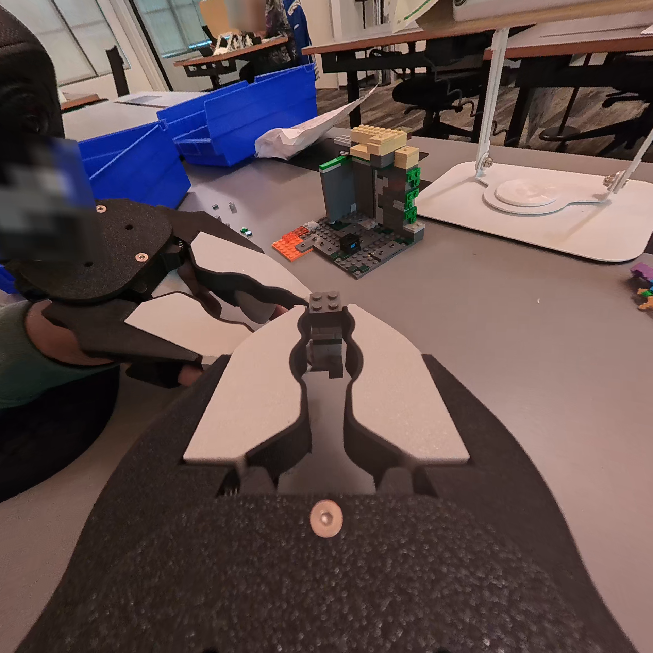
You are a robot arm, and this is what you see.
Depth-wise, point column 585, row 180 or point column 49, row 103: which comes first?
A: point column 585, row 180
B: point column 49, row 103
B
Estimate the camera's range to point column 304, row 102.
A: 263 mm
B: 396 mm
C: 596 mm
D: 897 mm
C
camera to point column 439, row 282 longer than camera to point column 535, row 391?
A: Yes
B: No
A
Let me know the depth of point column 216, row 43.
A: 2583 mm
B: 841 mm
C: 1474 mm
A
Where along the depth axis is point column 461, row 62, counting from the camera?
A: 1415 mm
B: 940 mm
A
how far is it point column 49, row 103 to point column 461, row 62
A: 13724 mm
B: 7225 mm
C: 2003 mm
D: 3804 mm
C
